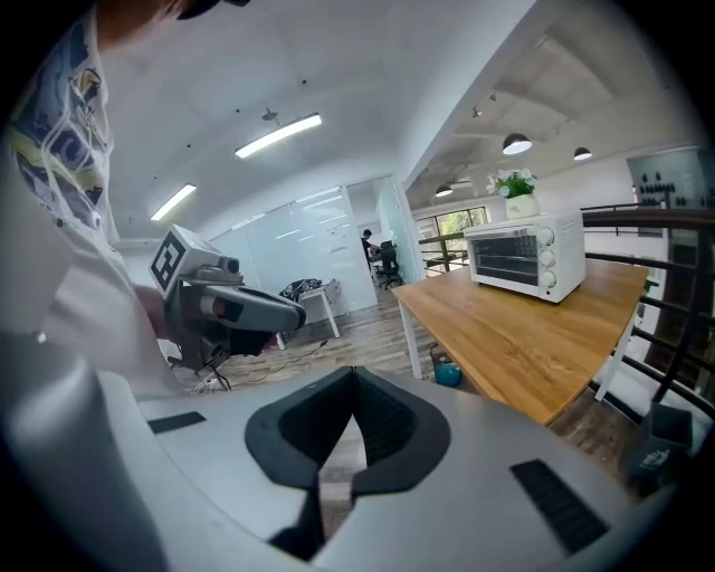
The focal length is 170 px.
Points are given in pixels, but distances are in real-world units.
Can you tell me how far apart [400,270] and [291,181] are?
3290 mm

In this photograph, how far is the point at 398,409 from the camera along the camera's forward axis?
0.067m

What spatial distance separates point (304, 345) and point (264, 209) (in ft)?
9.073

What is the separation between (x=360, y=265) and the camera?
3366 millimetres

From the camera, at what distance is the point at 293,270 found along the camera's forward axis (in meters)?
3.295

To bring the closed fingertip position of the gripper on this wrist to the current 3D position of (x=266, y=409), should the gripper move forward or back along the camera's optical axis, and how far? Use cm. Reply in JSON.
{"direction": "back", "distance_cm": 4.9}

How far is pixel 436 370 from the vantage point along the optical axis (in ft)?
3.752

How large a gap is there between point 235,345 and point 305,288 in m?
2.409

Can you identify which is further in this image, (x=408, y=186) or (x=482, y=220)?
(x=482, y=220)

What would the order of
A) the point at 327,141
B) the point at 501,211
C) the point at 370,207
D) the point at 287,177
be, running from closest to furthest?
1. the point at 327,141
2. the point at 287,177
3. the point at 370,207
4. the point at 501,211

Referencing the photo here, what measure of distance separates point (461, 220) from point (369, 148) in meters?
3.845

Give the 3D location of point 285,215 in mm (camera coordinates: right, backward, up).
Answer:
(-1458, -3126, 1392)

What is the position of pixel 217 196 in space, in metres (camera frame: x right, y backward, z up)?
(-3.080, -2.822, 1.929)

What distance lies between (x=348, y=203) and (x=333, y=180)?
0.539m

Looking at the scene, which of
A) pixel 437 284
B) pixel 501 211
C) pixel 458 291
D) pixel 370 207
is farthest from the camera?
pixel 501 211

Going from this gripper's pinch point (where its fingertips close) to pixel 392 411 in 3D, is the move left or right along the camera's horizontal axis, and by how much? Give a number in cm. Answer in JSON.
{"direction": "right", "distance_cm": 2.4}

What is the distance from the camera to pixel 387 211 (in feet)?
12.036

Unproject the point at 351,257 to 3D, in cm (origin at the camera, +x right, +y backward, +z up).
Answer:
(-12.2, -333.3, 52.4)

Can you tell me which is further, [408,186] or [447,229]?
[447,229]

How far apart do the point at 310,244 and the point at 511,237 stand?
3.220 metres

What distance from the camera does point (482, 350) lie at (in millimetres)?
354

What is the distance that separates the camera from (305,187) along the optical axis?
2.964 m

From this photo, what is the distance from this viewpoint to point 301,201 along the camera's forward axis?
3099 mm

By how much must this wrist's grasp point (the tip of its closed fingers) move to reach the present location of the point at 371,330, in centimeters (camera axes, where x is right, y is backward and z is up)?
(21.4, -233.0, -63.4)

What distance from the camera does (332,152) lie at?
2.779 meters

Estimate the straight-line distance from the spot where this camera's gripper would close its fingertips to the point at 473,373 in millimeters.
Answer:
360

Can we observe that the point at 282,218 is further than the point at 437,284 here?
Yes
